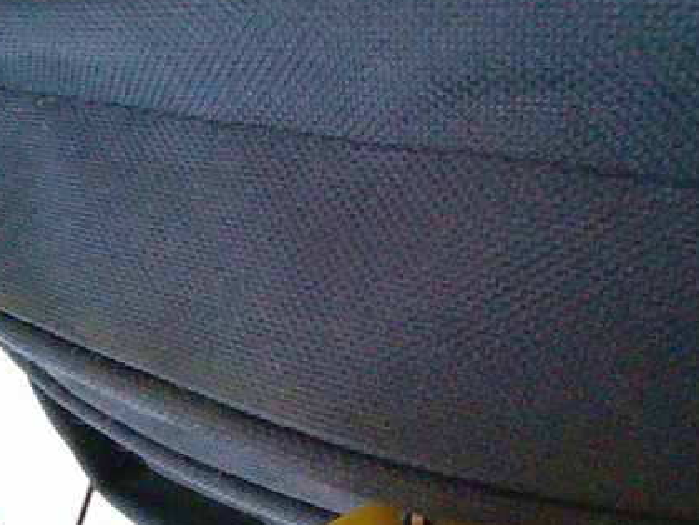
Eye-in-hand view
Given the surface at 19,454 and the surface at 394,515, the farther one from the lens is the surface at 19,454.
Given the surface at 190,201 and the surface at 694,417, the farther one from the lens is the surface at 190,201.
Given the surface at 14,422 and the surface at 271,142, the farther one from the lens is the surface at 14,422.
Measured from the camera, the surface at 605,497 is 73 mm away.
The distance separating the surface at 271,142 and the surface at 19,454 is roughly 291 mm.
